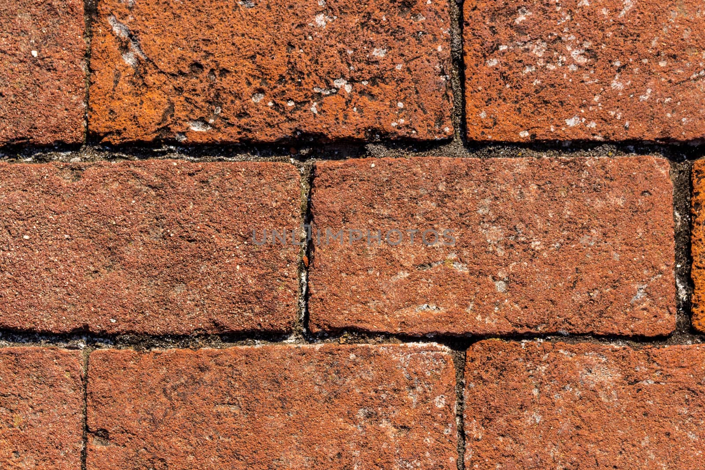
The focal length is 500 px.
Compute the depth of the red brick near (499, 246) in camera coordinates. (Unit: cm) 27.7cm
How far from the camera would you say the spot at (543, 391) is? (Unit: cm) 28.0cm
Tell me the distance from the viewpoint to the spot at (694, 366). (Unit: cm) 28.2cm
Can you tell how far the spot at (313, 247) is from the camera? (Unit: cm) 27.9cm
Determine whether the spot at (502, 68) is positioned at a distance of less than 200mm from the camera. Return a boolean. false
